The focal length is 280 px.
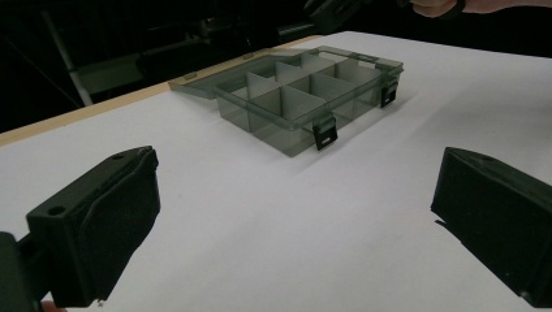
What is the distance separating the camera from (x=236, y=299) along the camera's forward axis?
166mm

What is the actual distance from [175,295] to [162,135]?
0.199 meters

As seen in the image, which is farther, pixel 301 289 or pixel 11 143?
pixel 11 143

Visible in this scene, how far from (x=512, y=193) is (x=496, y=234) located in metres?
0.012

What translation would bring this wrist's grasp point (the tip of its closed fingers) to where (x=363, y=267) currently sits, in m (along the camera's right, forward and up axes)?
(0.046, 0.067, -0.068)

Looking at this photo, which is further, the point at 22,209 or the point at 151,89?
the point at 151,89

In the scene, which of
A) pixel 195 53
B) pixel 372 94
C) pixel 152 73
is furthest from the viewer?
pixel 195 53

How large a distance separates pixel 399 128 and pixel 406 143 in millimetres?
31

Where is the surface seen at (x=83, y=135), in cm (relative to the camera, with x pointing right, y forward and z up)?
(-22.8, 33.2, 2.4)

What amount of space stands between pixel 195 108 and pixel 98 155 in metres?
0.129

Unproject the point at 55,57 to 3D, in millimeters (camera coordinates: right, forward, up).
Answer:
(-1065, 1351, 476)

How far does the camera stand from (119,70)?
1416 mm

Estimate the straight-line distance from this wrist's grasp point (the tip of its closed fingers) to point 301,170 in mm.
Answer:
148

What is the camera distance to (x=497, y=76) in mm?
408

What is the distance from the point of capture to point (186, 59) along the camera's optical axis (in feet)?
4.494

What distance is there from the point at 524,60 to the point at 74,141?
662mm

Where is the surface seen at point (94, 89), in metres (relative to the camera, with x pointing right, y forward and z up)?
(-0.937, 1.446, 0.347)

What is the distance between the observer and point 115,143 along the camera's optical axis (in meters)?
0.315

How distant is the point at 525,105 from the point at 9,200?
54.7 centimetres

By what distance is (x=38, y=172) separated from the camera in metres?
0.279

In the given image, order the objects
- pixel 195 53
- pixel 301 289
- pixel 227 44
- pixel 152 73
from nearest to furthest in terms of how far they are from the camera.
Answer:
pixel 301 289
pixel 152 73
pixel 195 53
pixel 227 44

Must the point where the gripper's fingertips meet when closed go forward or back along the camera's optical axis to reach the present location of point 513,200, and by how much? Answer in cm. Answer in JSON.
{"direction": "back", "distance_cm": 4.5}

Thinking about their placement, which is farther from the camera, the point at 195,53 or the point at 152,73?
the point at 195,53

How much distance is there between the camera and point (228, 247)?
0.644ft

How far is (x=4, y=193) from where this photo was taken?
0.842 ft

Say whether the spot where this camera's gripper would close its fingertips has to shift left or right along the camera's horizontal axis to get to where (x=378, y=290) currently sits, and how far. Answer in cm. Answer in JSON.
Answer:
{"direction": "right", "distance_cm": 5.0}

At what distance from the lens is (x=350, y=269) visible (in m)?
0.177
